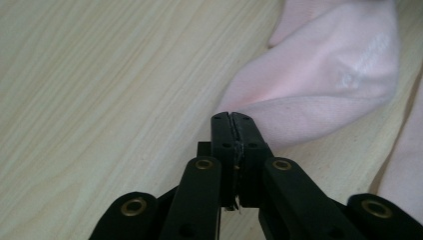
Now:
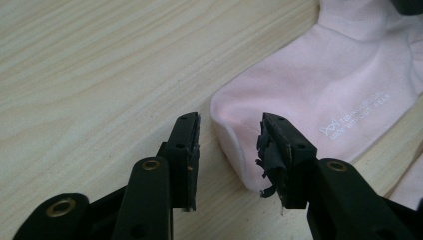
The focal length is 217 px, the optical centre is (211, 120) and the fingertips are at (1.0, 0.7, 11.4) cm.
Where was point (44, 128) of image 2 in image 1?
[60, 197]
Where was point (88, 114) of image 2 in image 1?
[90, 174]
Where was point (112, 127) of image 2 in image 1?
[112, 179]
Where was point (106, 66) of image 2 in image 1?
[93, 126]
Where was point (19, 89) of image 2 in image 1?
[32, 170]
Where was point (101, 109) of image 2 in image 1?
[99, 166]
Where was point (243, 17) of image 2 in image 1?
[197, 35]
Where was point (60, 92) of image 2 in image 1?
[63, 162]
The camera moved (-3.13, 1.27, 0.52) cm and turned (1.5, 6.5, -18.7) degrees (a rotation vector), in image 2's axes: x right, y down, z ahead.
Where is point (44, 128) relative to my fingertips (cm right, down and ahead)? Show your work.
Same point in image 1: (60, 197)
Lens distortion: small
Without the rotation = (60, 197) rotated by (-1.5, -6.5, 18.7) degrees = (-1, 149)
Disparity in x = -1 - 44 = -45 px
Pixels from centre = -1 - 211 = -212 px
Depth = (focal length × move right - pixels from centre × move ahead) / disparity = (217 × (-3.13) - (-212) × 0.52) / (-45) = (-679.21 - (-110.24)) / (-45) = -568.97 / (-45) = 12.6 cm
Right of the camera = (x - centre x) × depth / focal length = (44 - 211) × 12.6 / 217 = -9.7 cm
Down from the camera = (y - centre y) × depth / focal length = (128 - 120) × 12.6 / 217 = 0.5 cm
From the fingertips = (right, down, depth) - fingertips = (-9.7, 0.5, 12.6) - (1.0, 0.7, 11.4) = (-10.7, -0.2, 1.2) cm
If I closed now, would that point be between the fingertips? no
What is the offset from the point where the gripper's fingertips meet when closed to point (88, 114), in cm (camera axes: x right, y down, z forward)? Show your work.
Same point in image 1: (90, 174)
Lens distortion: small
Without the rotation = (90, 174) rotated by (-1.5, -6.5, 18.7) degrees = (42, 135)
Disparity in x = 42 - 88 = -46 px
Pixels from centre = 42 - 211 = -169 px
Depth = (focal length × move right - pixels from centre × move ahead) / disparity = (217 × (-3.13) - (-169) × 0.52) / (-46) = (-679.21 - (-87.88)) / (-46) = -591.33 / (-46) = 12.9 cm
Right of the camera = (x - centre x) × depth / focal length = (88 - 211) × 12.9 / 217 = -7.3 cm
Down from the camera = (y - centre y) × depth / focal length = (114 - 120) × 12.9 / 217 = -0.4 cm
From the fingertips = (right, down, depth) - fingertips = (-7.3, -0.4, 12.9) - (1.0, 0.7, 11.4) = (-8.3, -1.1, 1.5) cm
If I closed now, would that point be between the fingertips? no
